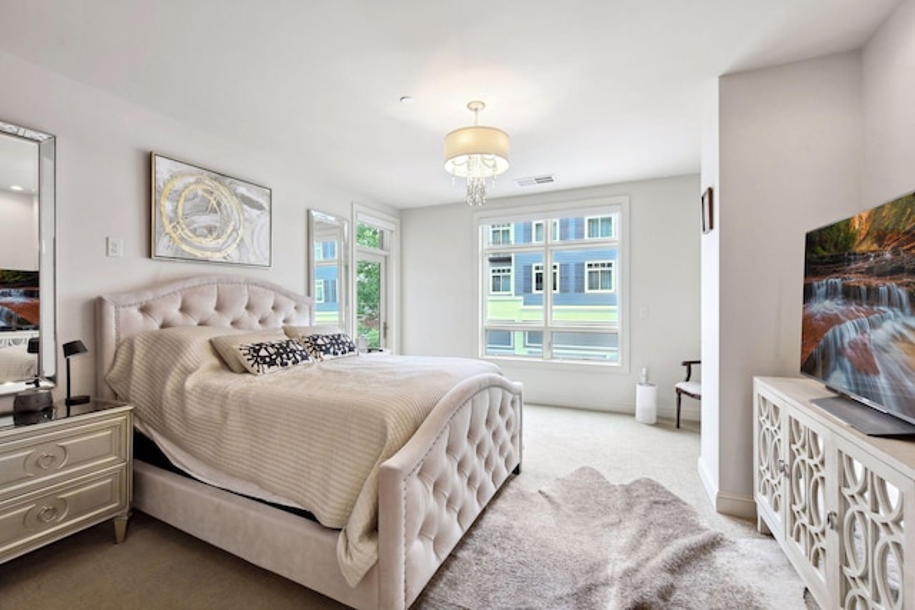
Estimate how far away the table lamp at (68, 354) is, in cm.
204.1
